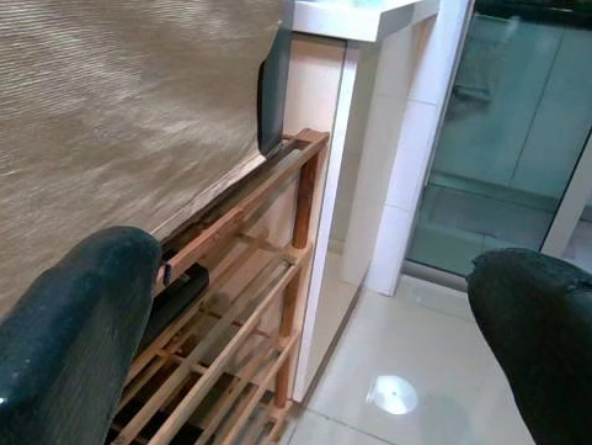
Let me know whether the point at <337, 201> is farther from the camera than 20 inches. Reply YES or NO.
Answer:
YES
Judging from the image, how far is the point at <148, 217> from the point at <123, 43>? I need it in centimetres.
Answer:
12 centimetres
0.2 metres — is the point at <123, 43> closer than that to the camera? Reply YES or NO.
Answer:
NO
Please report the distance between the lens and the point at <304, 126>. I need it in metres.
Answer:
0.68 metres
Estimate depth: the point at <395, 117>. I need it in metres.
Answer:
0.99 metres
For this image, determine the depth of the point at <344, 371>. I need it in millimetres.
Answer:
1059 millimetres
